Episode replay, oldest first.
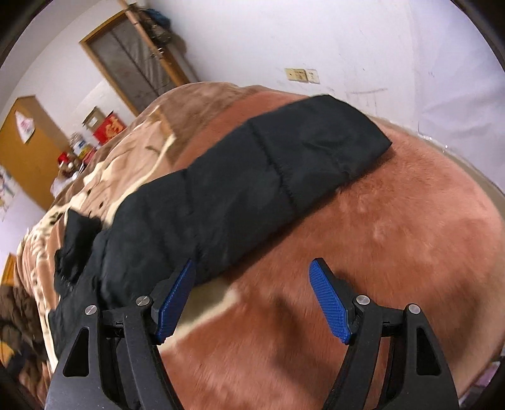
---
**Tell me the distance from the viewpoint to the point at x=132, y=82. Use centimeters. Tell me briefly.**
193.9 cm.

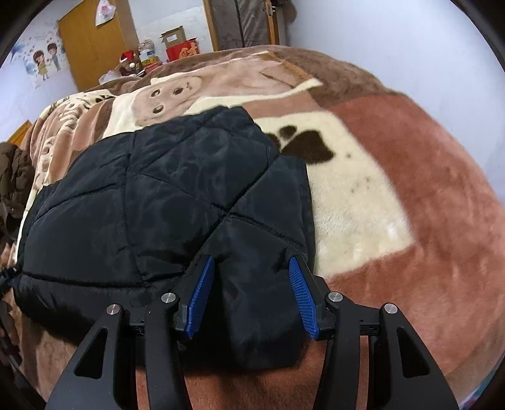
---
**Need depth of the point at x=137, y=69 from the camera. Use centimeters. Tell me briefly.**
140.9 cm from the camera.

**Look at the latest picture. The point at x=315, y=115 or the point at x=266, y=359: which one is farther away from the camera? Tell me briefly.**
It's the point at x=315, y=115.

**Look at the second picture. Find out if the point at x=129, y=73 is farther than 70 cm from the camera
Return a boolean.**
true

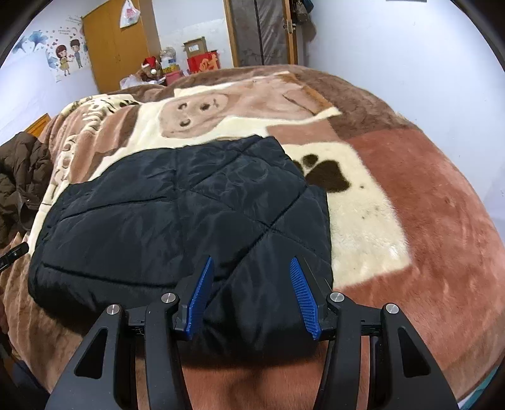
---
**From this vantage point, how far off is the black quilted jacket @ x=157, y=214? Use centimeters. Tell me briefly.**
About 16.4 cm from the camera.

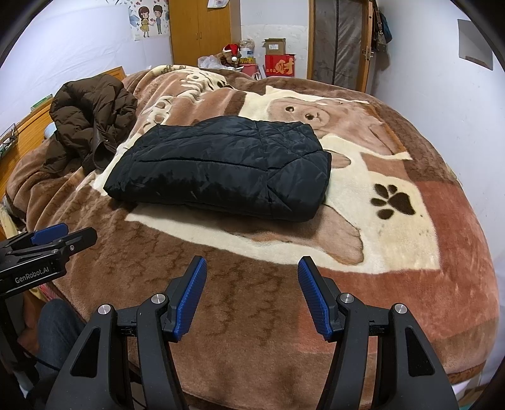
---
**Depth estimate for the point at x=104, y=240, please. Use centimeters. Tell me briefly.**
I'd say 32.6 cm.

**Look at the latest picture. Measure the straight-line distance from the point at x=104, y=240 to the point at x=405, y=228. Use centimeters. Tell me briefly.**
Looks like 64.5 cm.

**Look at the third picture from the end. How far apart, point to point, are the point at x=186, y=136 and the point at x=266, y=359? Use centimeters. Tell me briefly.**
It comes to 19.2 cm.

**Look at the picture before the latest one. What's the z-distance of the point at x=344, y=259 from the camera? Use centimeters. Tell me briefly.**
Estimated at 20.9 cm.

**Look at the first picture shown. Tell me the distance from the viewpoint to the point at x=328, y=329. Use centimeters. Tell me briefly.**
I'd estimate 11.6 cm.

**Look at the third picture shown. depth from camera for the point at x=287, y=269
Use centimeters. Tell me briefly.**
Close to 14.8 cm.

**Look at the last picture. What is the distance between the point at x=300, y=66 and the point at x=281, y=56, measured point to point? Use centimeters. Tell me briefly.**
About 33.0 cm apart.

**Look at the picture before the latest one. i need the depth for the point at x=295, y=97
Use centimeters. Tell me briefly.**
It's about 55.1 cm away.

